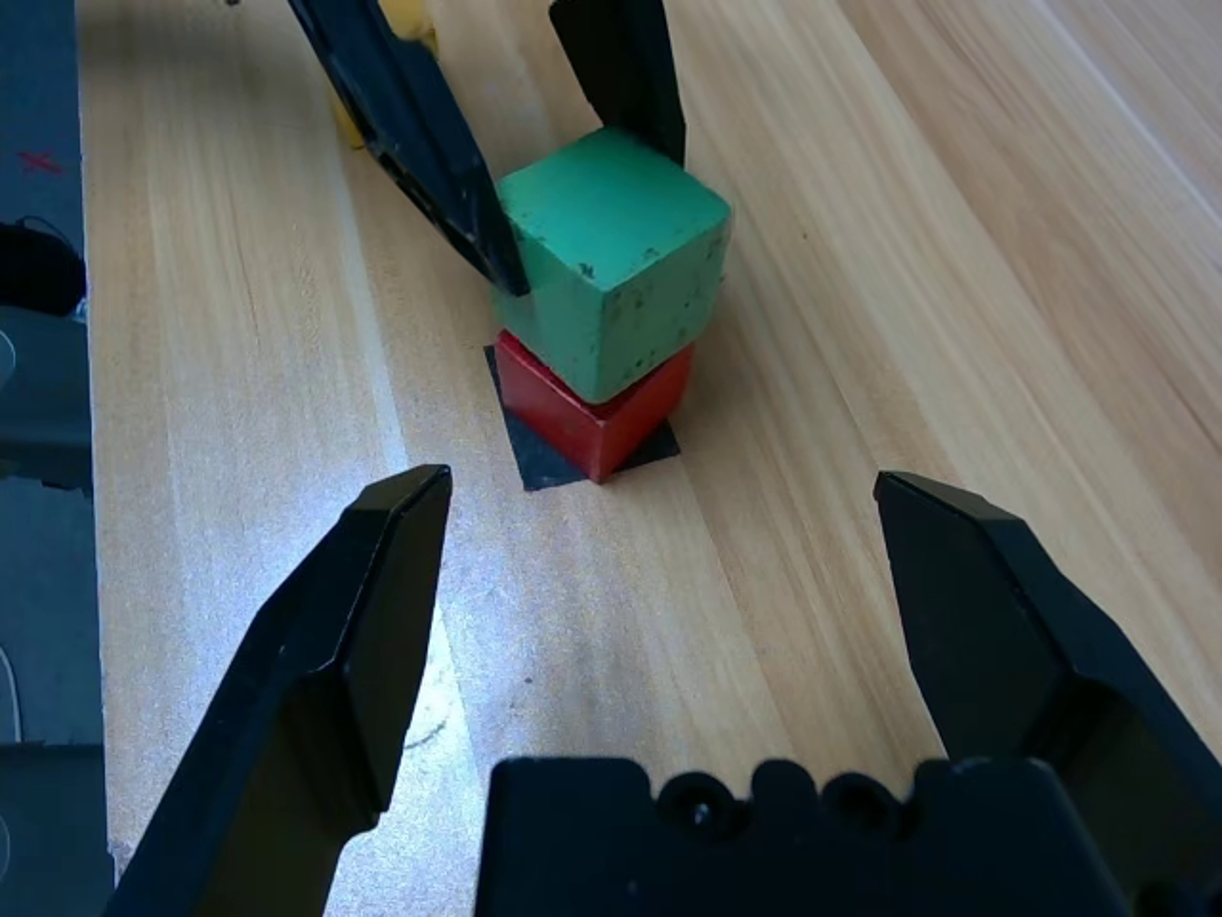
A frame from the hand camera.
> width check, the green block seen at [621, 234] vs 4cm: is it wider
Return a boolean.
true
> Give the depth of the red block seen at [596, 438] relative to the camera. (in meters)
0.203m
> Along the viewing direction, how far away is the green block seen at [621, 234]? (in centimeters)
16.3cm
